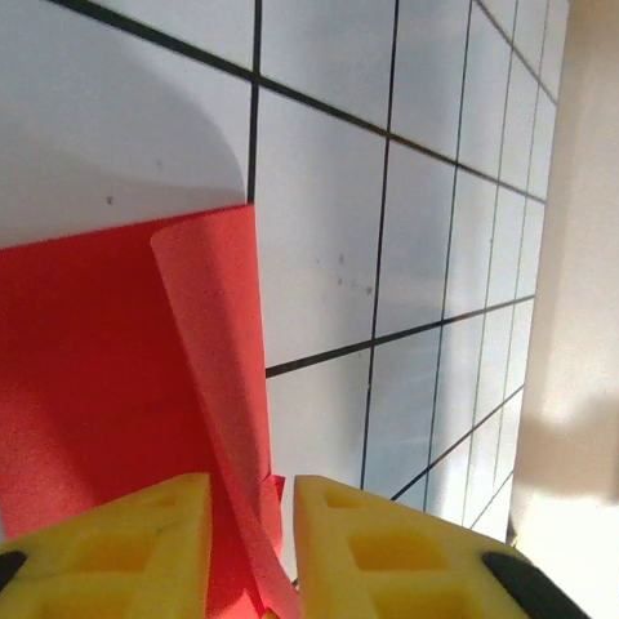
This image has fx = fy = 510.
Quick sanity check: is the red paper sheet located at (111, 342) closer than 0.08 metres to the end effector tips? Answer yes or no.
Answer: Yes
